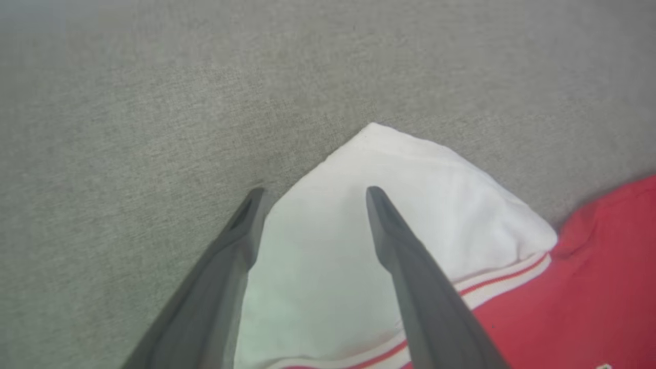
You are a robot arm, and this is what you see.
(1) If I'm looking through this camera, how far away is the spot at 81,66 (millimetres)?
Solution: 143mm
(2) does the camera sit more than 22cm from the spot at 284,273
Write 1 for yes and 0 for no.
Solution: 0
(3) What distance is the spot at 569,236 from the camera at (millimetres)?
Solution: 150mm
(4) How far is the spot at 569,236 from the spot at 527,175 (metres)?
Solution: 0.046m
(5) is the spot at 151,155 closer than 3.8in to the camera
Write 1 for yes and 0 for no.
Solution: 0
